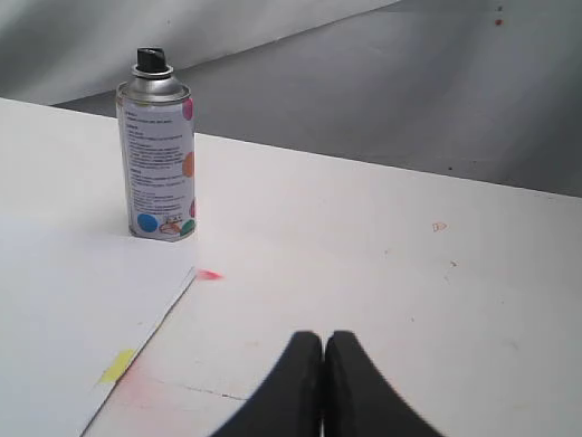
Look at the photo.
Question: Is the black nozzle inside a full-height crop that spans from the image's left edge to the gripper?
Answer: yes

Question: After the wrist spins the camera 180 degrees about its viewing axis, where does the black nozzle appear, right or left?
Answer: right

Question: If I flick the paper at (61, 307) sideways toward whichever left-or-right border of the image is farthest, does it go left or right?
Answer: right

